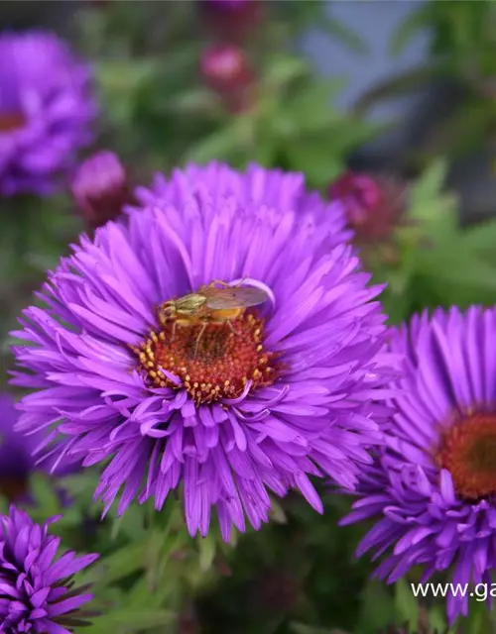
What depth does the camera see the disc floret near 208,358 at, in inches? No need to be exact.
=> 5
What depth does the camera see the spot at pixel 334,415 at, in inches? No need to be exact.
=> 4
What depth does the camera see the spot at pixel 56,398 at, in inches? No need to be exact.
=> 4
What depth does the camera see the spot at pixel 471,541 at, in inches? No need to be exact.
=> 4
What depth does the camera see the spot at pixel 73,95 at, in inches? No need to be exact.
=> 7
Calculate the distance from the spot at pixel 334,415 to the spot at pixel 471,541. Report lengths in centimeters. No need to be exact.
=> 2
